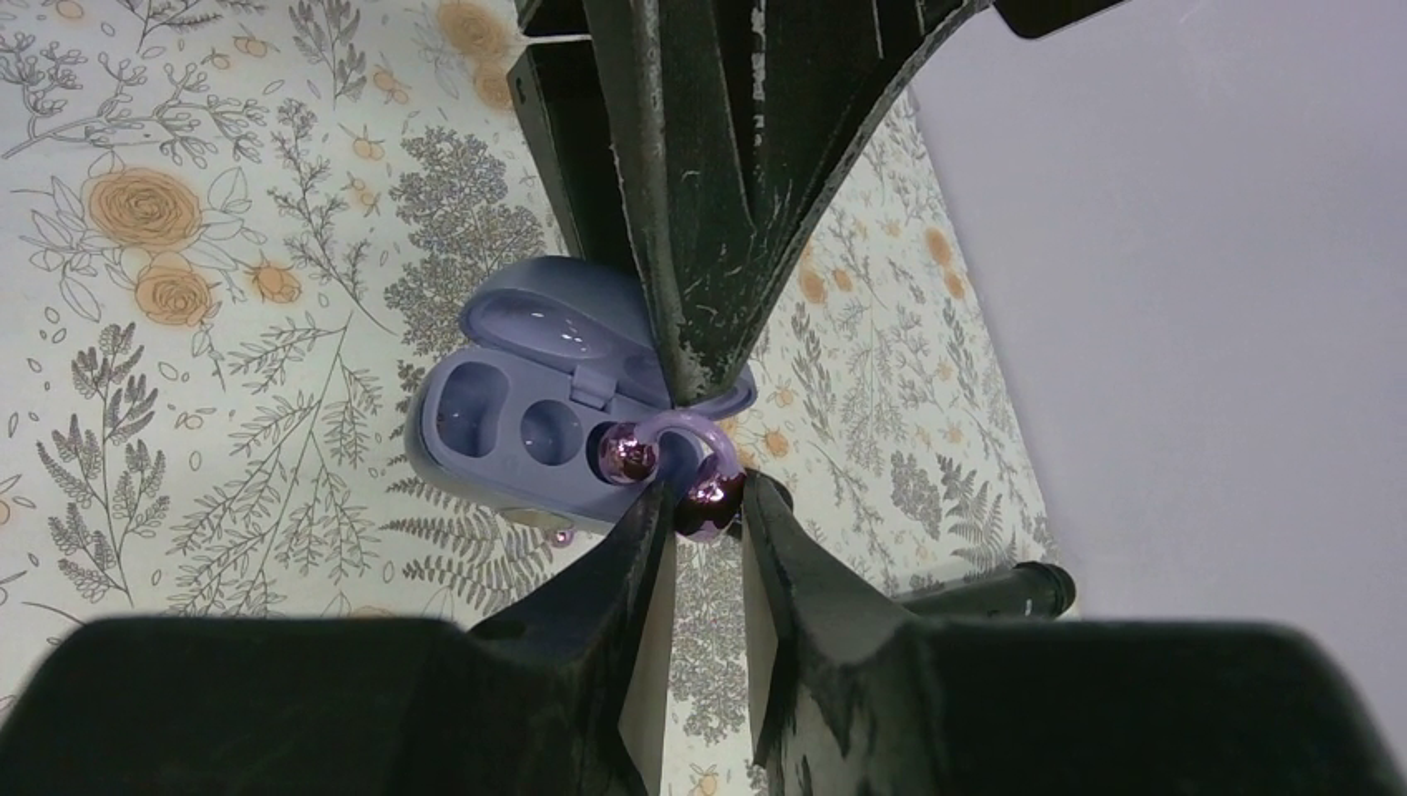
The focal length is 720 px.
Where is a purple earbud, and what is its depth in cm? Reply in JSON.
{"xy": [628, 455], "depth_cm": 14.8}
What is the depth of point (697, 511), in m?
0.140
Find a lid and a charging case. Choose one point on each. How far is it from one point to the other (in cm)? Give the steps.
Lid: pixel (555, 310), depth ≈ 13.6 cm
Charging case: pixel (520, 398), depth ≈ 14.1 cm
Offset in the image plane ≈ 1.8 cm
Depth offset = 14.1 - 13.6 = 0.5 cm
Distance = √(offset in the image plane² + depth offset²) = √(1.8² + 0.5²) = 1.9 cm
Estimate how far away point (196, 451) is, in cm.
29.3
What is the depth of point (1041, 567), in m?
0.567
